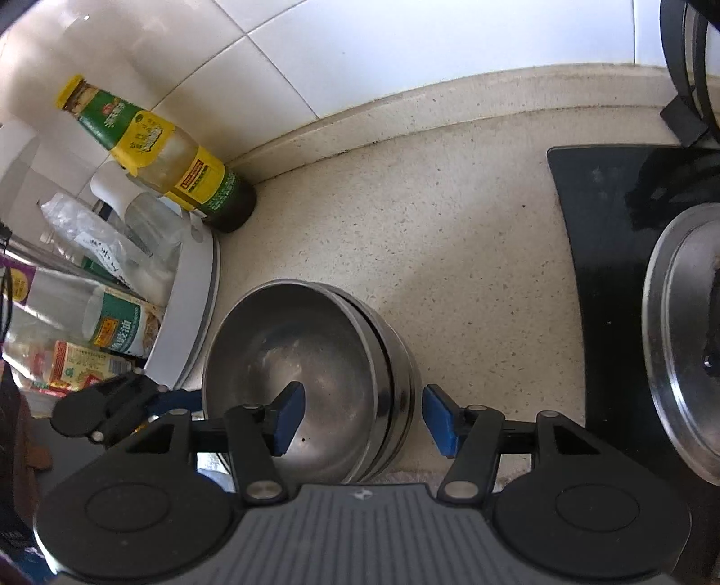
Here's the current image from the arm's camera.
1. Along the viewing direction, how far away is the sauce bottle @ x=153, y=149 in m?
about 0.249 meters
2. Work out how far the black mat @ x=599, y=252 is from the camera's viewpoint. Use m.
about 0.177 meters
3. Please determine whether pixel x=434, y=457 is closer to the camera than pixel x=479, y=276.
yes
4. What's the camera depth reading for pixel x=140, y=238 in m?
about 0.324 meters
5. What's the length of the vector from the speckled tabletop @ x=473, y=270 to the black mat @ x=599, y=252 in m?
about 0.090 meters
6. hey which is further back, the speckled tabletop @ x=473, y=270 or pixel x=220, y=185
pixel x=220, y=185
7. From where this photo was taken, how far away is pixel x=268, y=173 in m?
about 0.364 meters
